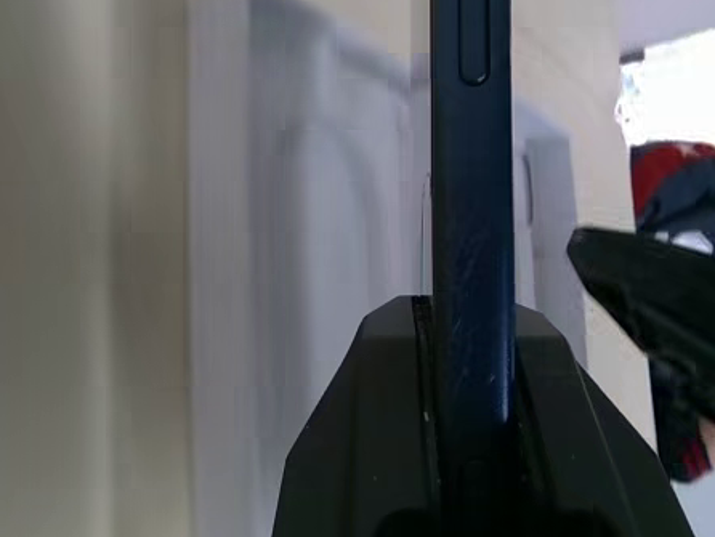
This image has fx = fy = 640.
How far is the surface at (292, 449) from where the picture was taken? Approx. 6 cm.
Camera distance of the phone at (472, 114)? Approx. 7 cm.
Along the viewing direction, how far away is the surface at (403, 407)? Approx. 7 cm.
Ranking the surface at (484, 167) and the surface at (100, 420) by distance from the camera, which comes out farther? The surface at (100, 420).
